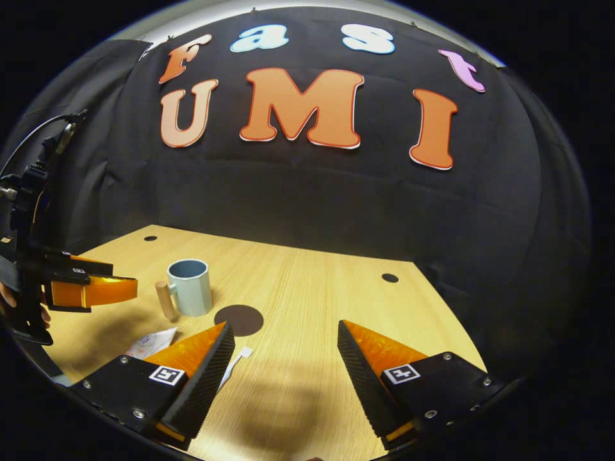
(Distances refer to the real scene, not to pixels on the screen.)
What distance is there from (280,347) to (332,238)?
19.01 inches

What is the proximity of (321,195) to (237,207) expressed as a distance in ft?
0.976

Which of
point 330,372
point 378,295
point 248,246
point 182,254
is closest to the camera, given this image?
point 330,372

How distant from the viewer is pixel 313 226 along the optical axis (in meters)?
0.686

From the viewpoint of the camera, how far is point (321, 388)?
0.622 feet

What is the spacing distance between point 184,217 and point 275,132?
0.521 meters

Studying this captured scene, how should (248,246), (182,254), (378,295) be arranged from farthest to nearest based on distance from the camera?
(248,246) > (182,254) > (378,295)

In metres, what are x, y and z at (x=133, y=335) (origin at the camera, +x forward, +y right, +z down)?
(0.197, -0.274, 0.195)

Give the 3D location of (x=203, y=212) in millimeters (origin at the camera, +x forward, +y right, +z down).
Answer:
(712, -395, -82)

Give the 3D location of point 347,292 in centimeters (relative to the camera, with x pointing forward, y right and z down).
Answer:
(44.7, 9.5, 16.1)

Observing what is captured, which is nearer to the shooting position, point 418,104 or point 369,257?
point 418,104

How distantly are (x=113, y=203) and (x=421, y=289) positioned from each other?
1.273 m

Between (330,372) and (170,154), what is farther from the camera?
(170,154)

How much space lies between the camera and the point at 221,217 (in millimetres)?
710

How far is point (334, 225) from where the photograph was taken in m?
0.673

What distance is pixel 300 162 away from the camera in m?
0.599

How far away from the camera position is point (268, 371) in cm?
21.2

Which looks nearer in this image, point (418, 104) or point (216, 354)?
point (216, 354)

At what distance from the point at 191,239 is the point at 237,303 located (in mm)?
437

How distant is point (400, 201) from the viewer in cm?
60.3

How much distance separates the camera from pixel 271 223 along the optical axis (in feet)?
2.293

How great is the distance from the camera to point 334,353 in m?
0.257

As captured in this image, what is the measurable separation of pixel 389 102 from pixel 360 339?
2.176ft
